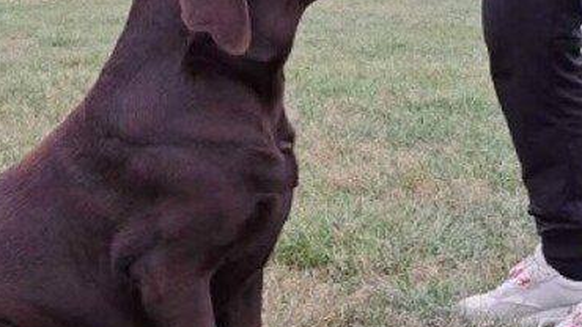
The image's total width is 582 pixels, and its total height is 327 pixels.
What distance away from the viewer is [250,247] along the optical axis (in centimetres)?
210

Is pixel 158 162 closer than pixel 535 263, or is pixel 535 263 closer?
pixel 158 162

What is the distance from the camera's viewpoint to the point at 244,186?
2050mm

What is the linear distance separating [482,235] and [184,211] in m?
2.00

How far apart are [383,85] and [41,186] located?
16.3ft

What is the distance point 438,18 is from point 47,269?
10.9 meters

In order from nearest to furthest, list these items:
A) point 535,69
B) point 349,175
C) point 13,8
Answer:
point 535,69, point 349,175, point 13,8

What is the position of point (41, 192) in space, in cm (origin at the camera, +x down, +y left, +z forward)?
(6, 48, 222)

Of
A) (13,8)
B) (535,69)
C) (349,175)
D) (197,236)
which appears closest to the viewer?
(197,236)

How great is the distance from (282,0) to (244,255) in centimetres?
49

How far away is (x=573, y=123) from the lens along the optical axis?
2.93 m

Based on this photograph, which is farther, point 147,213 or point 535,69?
point 535,69

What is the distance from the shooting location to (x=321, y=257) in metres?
3.48

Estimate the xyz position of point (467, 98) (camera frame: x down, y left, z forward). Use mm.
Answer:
(-359, -970, 6552)

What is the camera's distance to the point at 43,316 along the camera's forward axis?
219 centimetres

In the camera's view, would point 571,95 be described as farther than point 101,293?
Yes

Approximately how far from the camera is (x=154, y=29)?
2.17 m

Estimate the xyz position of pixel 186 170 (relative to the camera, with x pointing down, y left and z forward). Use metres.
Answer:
(0.01, 0.18, 2.04)

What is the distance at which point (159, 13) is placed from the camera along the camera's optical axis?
2168 millimetres

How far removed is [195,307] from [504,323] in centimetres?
117

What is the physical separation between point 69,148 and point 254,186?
399 millimetres

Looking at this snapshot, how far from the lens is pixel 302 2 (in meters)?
2.26

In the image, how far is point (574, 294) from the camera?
9.97ft
